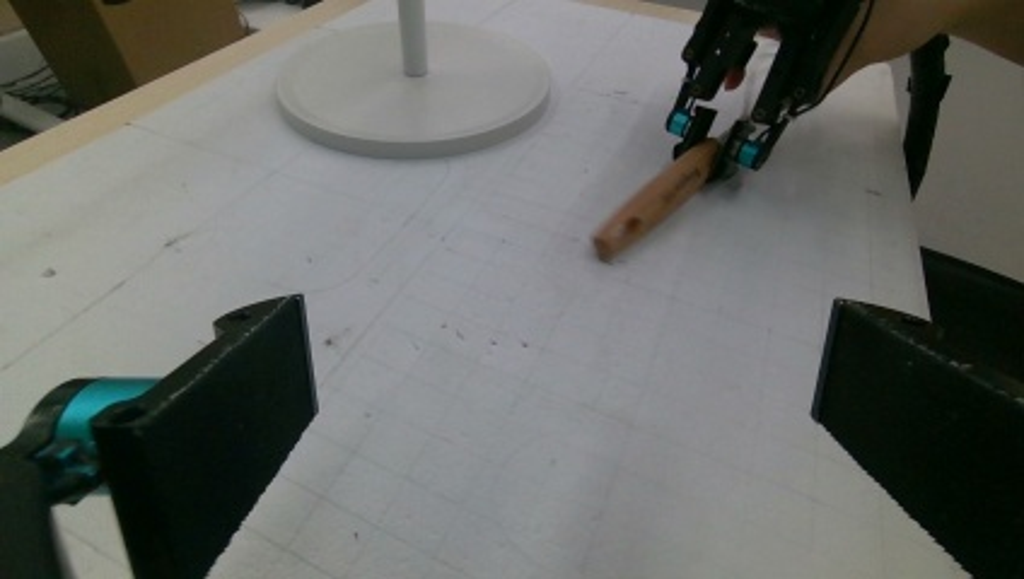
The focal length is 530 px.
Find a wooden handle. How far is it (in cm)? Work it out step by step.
Location: (667, 191)
Opposite edges: (645, 184), (670, 214)
Size in pixels = sqrt((670 - 645)^2 + (214 - 184)^2) = 39 px
Actual size ≈ 2.2 cm
Depth = focal length * actual size / size in pixels = 530 * 2.2 / 39 = 29.9 cm
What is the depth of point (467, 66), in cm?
42.6
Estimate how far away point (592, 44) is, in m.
0.510
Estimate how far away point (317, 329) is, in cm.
24.4
